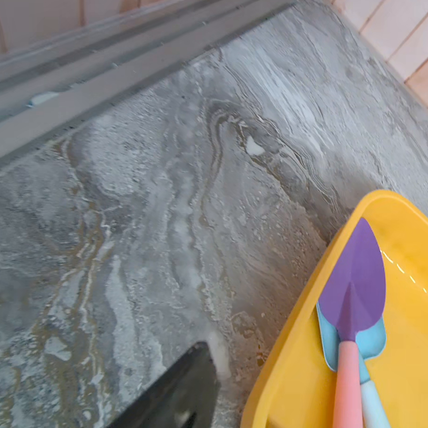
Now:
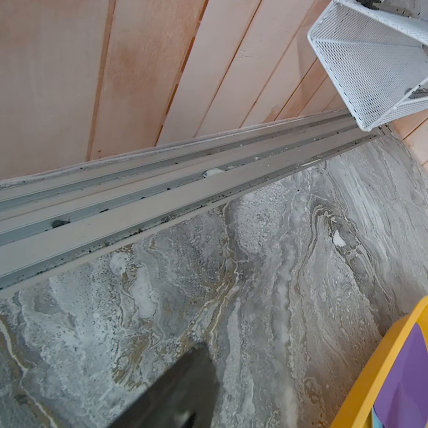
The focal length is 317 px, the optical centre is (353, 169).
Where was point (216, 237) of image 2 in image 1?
[60, 188]
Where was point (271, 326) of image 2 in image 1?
[174, 274]
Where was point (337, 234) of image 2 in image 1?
[251, 140]
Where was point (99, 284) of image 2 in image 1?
out of view
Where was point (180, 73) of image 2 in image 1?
out of view
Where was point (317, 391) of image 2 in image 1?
[251, 324]
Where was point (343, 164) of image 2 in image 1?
[248, 50]
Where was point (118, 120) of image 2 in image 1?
out of view
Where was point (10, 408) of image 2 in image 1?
out of view
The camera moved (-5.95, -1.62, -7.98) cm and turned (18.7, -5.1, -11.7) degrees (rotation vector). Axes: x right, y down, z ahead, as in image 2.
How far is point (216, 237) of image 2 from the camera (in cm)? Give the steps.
Same point in image 1: (60, 188)
Lens distortion: small, but non-square pixels can throw off triangulation
Estimated depth ≈ 31.6 cm
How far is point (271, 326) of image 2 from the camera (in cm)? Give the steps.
Same point in image 1: (174, 274)
Lens distortion: small, but non-square pixels can throw off triangulation
Estimated depth ≈ 30.3 cm
